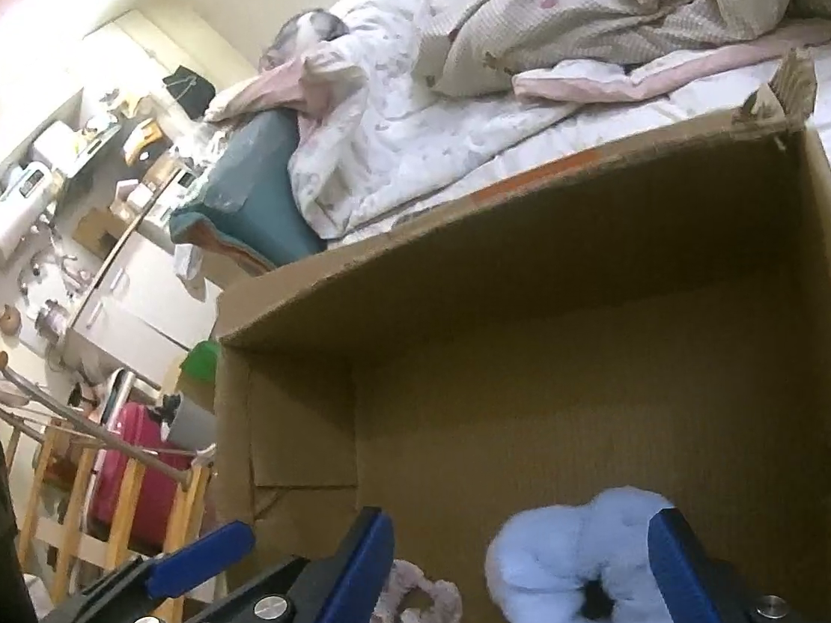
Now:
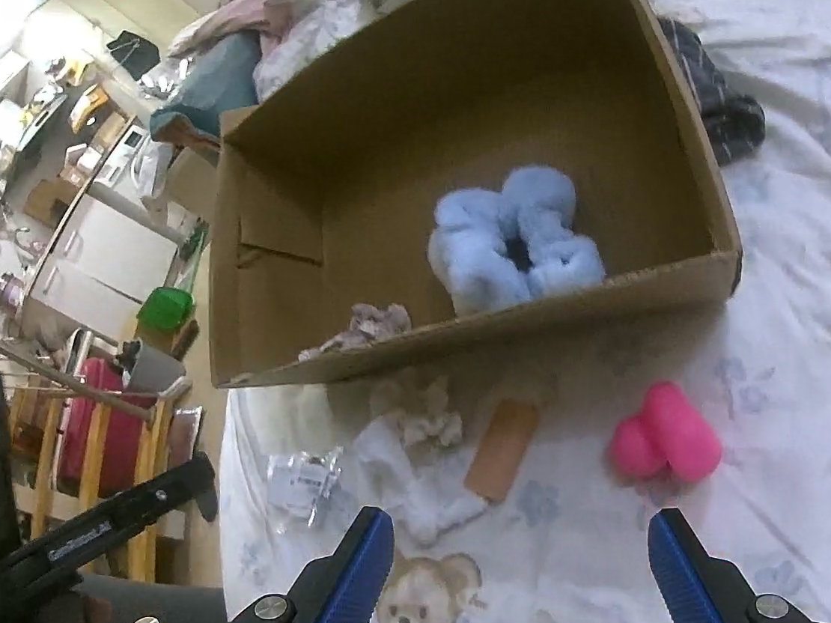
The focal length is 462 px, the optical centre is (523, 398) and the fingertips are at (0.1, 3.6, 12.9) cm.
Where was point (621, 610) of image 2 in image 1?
out of view
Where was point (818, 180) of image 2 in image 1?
out of view
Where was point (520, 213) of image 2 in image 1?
[607, 572]
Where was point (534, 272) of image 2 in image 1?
out of view
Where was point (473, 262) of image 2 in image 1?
out of view
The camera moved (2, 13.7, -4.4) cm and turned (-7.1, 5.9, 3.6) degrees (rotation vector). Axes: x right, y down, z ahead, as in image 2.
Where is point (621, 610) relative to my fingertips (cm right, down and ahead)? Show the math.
Match in image 1: out of view, so can't triangulate
Depth by eye ≈ 19.1 cm
Right of the camera ≈ 4.4 cm
Down from the camera ≈ 9.6 cm
From the fingertips = (right, down, depth) - fingertips = (4.4, 9.6, 19.1) - (0.1, 3.6, 12.9) = (4.3, 6.0, 6.2) cm
Between the fingers? no
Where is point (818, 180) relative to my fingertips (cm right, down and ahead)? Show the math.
Match in image 1: out of view, so can't triangulate
Depth by eye ≈ 21.2 cm
Right of the camera ≈ 17.7 cm
Down from the camera ≈ -13.0 cm
From the fingertips = (right, down, depth) - fingertips = (17.7, -13.0, 21.2) - (0.1, 3.6, 12.9) = (17.6, -16.6, 8.3) cm
Between the fingers? no
